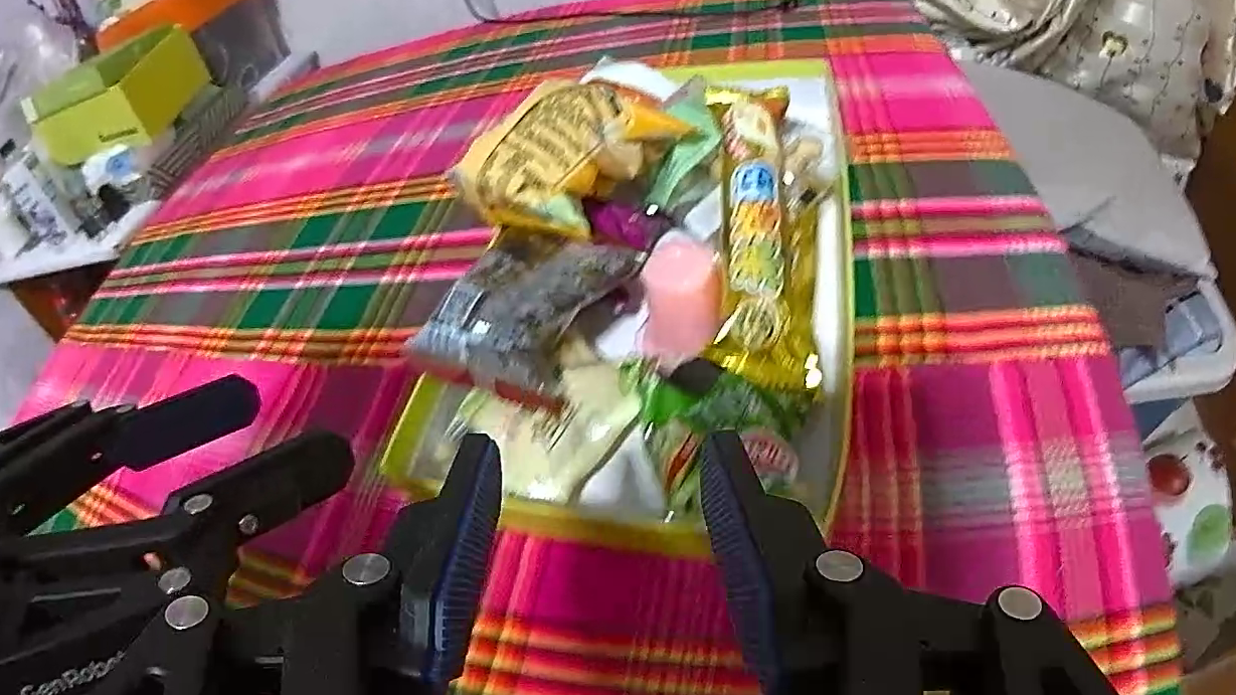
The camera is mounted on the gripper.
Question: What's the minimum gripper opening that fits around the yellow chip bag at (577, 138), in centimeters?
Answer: 5.3

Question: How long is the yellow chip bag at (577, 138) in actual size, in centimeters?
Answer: 8.0

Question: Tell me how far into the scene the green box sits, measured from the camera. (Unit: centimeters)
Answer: 55.1

